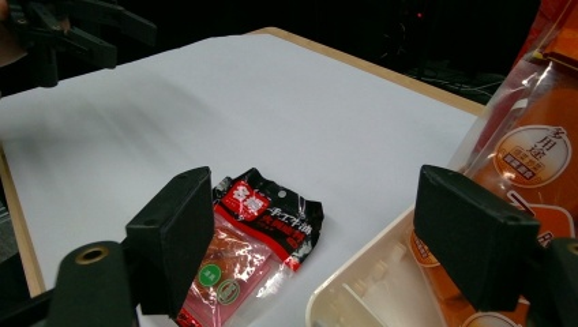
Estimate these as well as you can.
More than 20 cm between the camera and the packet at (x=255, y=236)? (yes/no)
Yes
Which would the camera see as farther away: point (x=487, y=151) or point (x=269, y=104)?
Point (x=269, y=104)
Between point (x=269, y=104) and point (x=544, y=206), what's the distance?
35.2 cm
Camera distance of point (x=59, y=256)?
26.2 cm
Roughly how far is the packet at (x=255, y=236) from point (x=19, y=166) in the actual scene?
31.1 cm
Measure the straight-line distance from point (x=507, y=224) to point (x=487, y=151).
14.0 cm
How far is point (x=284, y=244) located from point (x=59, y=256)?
20.1 cm
